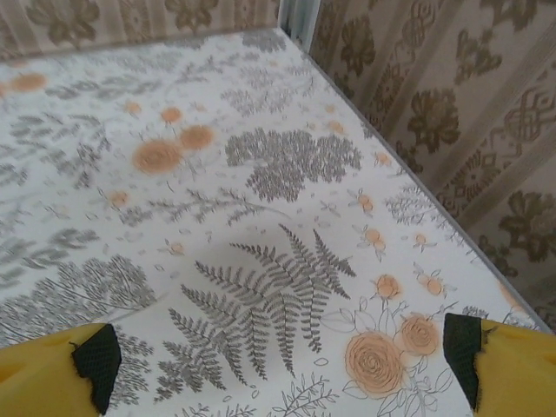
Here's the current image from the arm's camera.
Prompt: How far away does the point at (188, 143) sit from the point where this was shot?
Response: 12.3 in.

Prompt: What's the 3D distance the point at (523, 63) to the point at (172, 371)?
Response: 13.1 in.

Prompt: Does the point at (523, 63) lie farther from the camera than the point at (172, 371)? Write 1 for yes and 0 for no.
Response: 1

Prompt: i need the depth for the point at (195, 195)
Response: 11.0 in.

